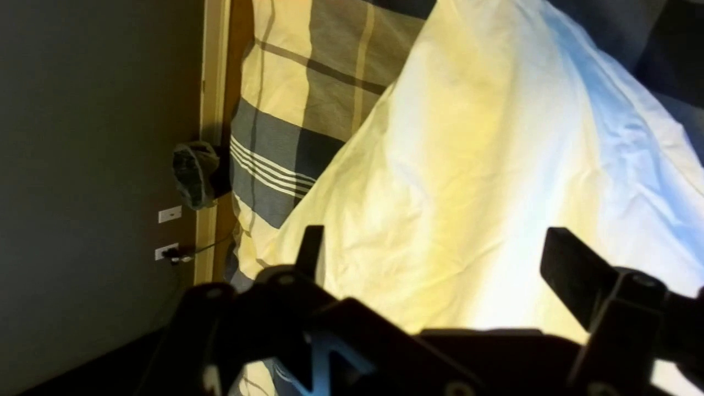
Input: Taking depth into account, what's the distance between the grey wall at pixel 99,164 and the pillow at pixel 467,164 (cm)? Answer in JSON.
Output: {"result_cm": 169.1}
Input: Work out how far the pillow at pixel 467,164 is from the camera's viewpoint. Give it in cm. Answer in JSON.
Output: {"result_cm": 29.9}
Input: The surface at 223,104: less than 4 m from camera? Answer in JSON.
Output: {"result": true}
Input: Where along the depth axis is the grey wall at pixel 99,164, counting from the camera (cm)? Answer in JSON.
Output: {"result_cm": 158.9}
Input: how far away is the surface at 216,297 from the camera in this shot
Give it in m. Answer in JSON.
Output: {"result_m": 0.105}
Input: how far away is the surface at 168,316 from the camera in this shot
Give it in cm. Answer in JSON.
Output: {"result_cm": 227.3}
